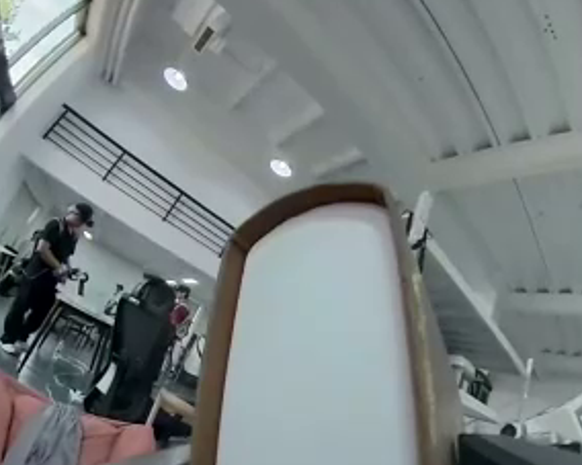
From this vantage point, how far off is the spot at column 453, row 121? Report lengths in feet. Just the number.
5.5

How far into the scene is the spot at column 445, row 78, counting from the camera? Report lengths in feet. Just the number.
4.9

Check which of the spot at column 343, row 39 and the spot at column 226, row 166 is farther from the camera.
spot at column 226, row 166

